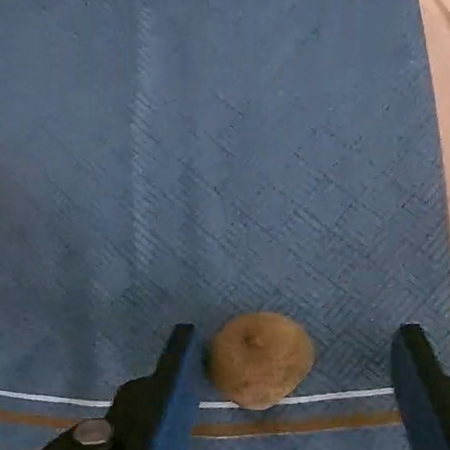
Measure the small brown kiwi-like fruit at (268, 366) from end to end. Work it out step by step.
Real size ≈ 2.5 cm
Opposite edges: (226, 321), (292, 392)
Size in the image = √((292 - 226)² + (392 - 321)²) = 97 px
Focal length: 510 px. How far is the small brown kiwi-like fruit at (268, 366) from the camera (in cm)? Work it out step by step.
Depth = focal length · real size / size in the image = 510 · 2.5 / 97 = 13.1 cm
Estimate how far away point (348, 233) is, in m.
0.140
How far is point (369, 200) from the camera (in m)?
0.142
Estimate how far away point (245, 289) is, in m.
0.140
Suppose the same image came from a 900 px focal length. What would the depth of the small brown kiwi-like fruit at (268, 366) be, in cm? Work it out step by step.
Depth = focal length · real size / size in the image = 900 · 2.5 / 97 = 23.2 cm
